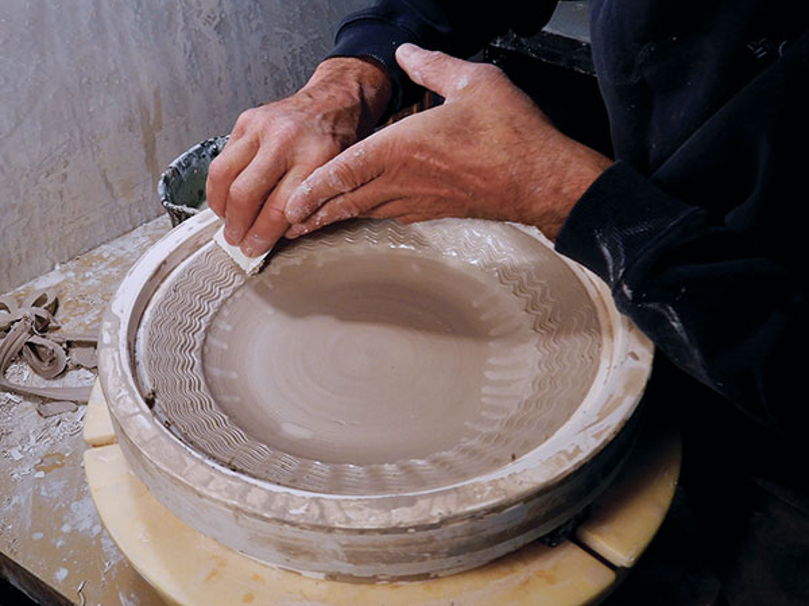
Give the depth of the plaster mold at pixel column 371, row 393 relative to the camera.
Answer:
Around 70 cm.
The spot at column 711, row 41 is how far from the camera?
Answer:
Around 63 cm.
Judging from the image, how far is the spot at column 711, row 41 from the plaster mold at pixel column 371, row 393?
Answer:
Around 32 cm.
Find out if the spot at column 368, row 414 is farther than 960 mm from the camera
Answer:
No.
